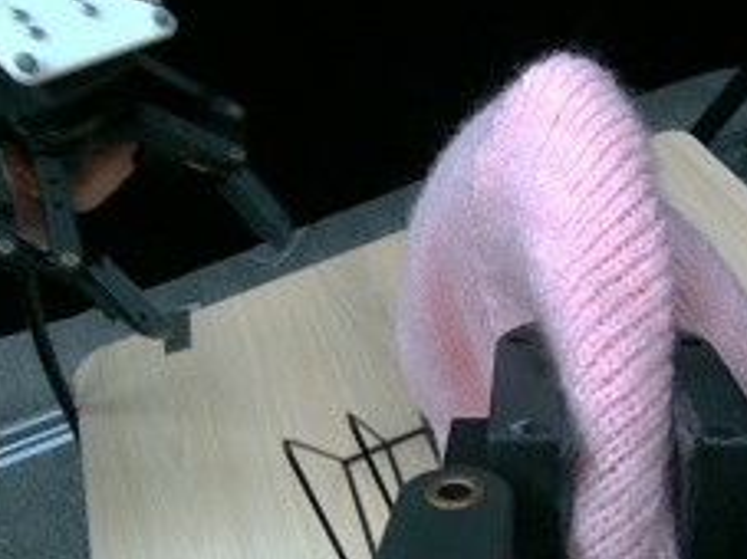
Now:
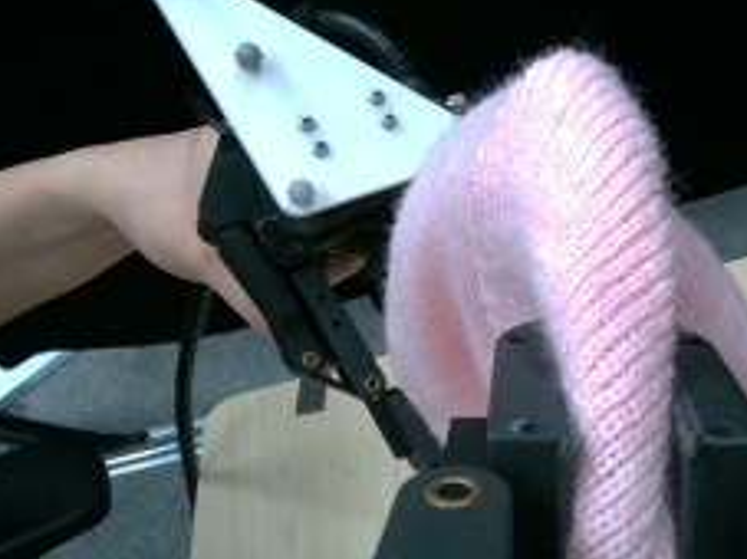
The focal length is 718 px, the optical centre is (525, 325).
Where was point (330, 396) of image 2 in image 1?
[195, 335]
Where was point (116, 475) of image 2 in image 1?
out of view
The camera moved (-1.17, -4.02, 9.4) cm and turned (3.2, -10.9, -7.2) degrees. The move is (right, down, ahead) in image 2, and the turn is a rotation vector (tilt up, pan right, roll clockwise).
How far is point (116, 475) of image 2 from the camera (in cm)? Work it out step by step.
In image 1: out of view, so can't triangulate
Estimated depth ≈ 135.4 cm
